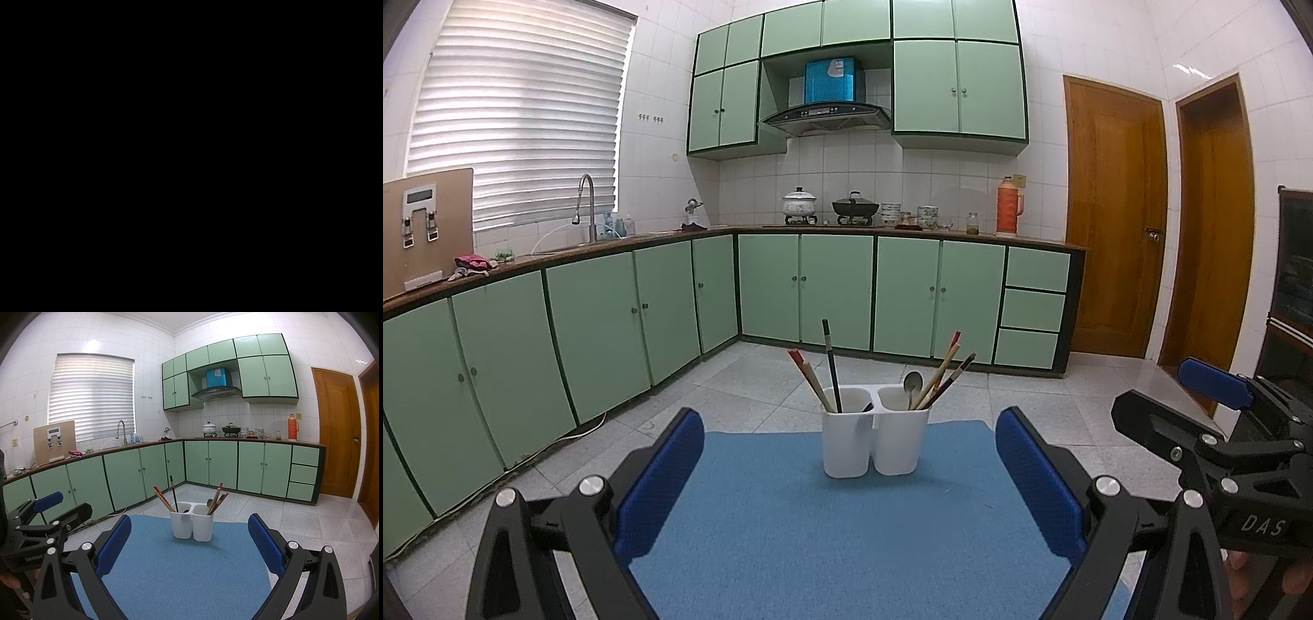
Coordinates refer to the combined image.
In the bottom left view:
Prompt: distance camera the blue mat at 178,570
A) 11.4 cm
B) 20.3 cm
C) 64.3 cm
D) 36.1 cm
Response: D) 36.1 cm

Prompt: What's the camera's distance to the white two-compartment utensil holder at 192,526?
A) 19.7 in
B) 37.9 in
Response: A) 19.7 in

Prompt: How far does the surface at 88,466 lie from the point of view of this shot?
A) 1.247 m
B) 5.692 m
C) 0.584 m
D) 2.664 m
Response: A) 1.247 m

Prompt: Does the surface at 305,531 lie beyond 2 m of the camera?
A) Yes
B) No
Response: B) No

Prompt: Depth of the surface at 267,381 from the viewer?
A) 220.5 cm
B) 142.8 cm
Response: B) 142.8 cm

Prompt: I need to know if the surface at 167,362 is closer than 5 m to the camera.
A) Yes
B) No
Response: A) Yes

